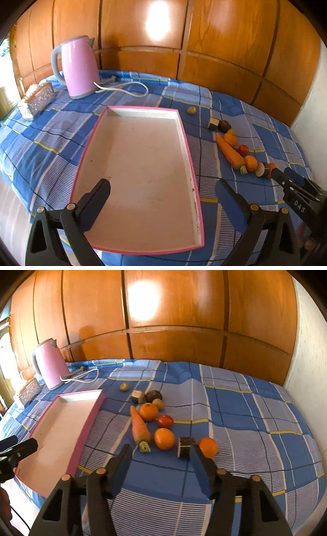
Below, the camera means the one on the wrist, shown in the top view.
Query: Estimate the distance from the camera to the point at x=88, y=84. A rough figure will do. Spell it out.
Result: Three hundred sixty-eight millimetres
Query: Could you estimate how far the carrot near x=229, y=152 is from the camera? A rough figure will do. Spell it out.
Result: Two hundred fifty-three millimetres
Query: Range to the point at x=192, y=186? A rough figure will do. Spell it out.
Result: One hundred eighty-five millimetres
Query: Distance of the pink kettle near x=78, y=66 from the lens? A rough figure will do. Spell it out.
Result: Three hundred five millimetres
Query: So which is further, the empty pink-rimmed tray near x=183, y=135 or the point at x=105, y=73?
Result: The point at x=105, y=73
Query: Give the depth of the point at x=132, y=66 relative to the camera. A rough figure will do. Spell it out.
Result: Four hundred seventy-six millimetres
